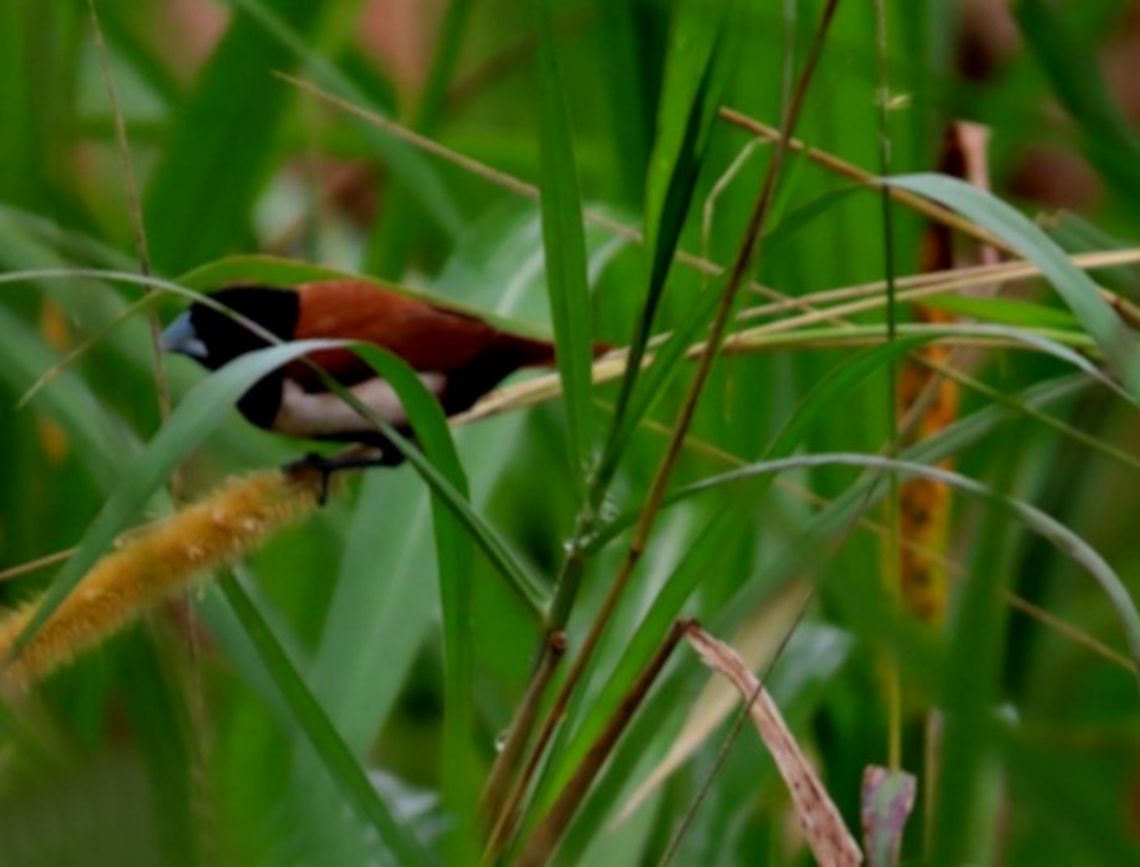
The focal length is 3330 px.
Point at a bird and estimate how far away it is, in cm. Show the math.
Pixel: (349, 317)
Opposite edges: (164, 346), (600, 353)
Apparent size = sqrt((600 - 164)^2 + (353 - 346)^2) = 436 px
Real size ≈ 11.0 cm
Distance = focal length * real size / apparent size = 3330 * 11.0 / 436 = 84.0 cm
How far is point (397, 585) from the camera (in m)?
0.821
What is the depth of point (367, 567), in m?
0.823
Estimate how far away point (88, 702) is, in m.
0.920
